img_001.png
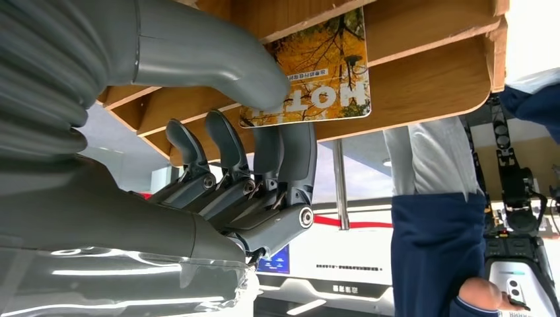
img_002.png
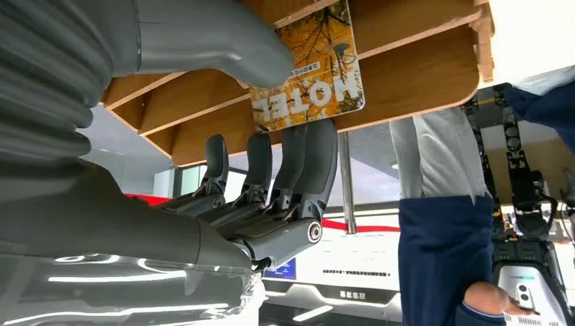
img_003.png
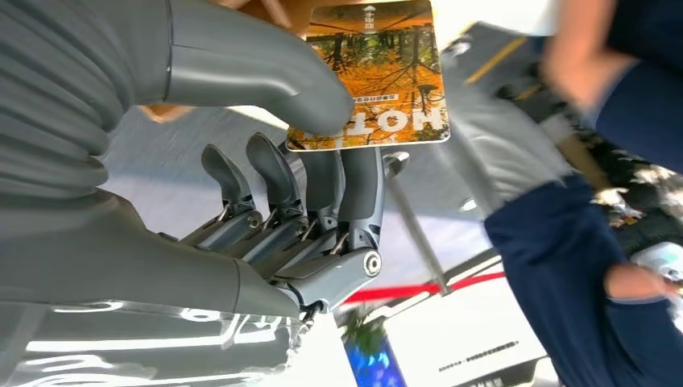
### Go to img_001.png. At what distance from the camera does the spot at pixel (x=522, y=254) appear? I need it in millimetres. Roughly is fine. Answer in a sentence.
The spot at pixel (x=522, y=254) sits about 1112 mm away.

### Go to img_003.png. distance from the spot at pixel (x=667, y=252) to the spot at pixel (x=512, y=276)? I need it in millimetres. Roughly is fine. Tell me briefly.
Looks like 554 mm.

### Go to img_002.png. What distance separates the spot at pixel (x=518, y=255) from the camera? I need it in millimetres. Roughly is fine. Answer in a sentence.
The camera is 1154 mm from the spot at pixel (x=518, y=255).

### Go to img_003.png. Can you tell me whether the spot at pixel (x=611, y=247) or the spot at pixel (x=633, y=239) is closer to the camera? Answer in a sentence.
The spot at pixel (x=611, y=247) is in front.

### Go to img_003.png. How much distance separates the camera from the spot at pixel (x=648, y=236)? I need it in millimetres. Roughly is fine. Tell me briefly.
Approximately 1096 mm.

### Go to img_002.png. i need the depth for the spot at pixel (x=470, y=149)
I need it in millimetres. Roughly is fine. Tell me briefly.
Around 941 mm.

